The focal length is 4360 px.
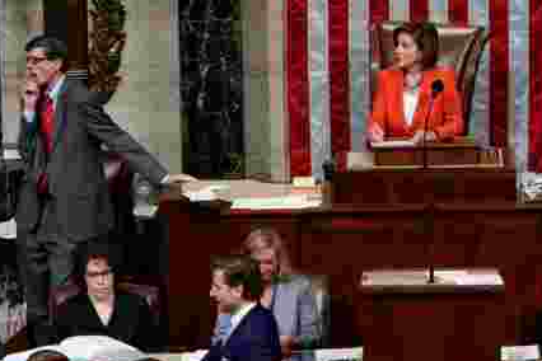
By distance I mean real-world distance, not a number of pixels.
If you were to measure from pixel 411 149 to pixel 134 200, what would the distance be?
4.41 meters

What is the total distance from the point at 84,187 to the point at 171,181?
826mm

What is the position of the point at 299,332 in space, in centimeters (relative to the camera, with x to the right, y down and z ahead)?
(14, 73, 2100)

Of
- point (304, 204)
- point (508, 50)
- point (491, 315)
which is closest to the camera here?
point (491, 315)

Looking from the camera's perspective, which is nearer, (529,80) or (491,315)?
(491,315)

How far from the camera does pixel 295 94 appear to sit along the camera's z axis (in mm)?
28622

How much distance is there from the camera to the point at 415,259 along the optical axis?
23.6 metres

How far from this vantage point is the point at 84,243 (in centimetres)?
2250

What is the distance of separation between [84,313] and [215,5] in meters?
7.09

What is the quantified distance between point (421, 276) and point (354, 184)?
312cm

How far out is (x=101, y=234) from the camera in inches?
892

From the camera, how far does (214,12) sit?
27.5m

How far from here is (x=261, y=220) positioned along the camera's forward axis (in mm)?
23654

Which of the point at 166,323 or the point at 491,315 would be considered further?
the point at 166,323

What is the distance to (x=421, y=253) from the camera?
2353 centimetres

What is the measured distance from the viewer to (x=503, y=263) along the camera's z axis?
77.3 feet

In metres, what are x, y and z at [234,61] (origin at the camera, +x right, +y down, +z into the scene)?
(-0.23, -0.76, 27.71)

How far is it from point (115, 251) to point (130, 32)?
5570 mm

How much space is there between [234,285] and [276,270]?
97.9 inches

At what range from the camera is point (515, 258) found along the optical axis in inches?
928

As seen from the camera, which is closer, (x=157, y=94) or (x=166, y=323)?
(x=166, y=323)

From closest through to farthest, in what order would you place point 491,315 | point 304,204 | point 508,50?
1. point 491,315
2. point 304,204
3. point 508,50

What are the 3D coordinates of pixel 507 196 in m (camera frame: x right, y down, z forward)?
(1.28, 0.09, 23.64)
